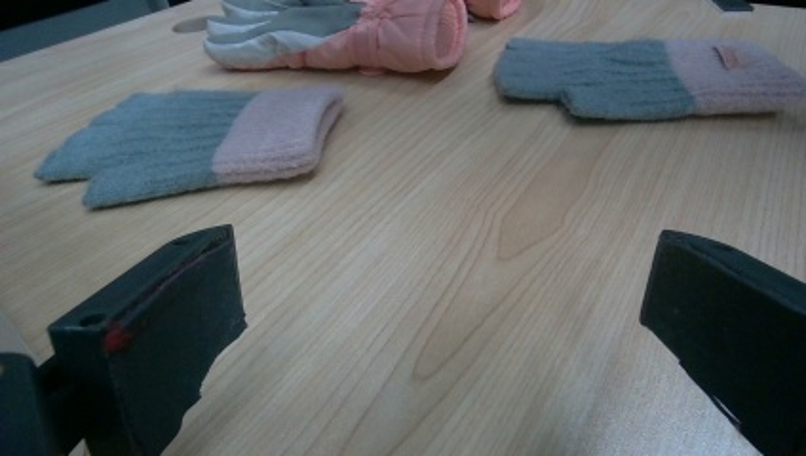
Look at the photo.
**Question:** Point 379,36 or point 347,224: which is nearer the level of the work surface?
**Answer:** point 347,224

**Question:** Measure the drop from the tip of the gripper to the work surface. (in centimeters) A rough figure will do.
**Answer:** 4 centimeters

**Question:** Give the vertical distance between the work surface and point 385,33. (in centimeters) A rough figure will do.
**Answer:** 3 centimeters

